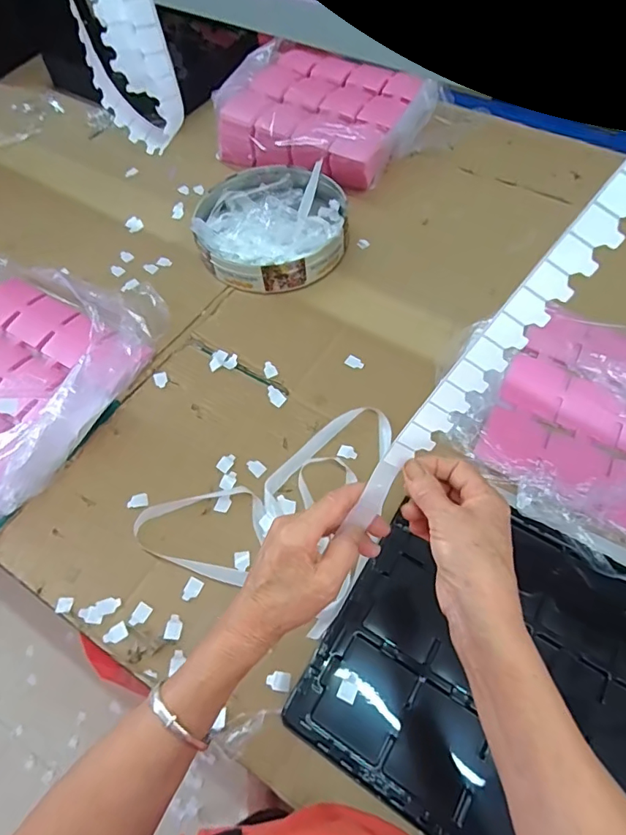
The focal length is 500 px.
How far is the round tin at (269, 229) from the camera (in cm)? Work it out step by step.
Endpoints: (191, 229), (347, 229)
Physical size ≈ 27.1 cm
Apparent size = 347 - 191 = 156 px
Depth = focal length * physical size / apparent size = 500 * 27.1 / 156 = 86.9 cm
